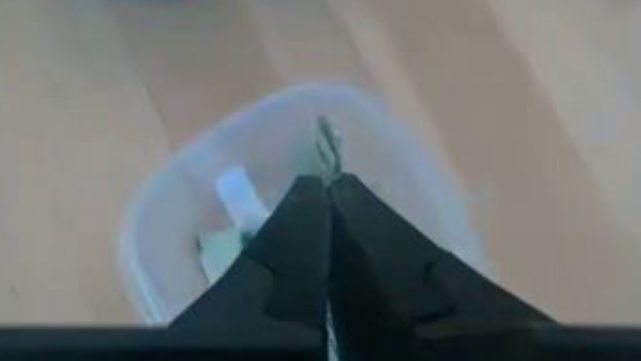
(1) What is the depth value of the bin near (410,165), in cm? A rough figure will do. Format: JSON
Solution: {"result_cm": 23}
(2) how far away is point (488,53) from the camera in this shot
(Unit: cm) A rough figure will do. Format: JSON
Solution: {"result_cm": 24}
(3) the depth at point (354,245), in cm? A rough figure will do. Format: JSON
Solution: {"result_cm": 8}
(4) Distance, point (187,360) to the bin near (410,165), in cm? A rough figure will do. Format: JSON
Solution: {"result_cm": 20}
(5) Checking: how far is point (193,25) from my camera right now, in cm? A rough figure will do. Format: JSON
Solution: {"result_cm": 22}
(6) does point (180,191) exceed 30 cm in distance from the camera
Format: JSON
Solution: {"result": false}
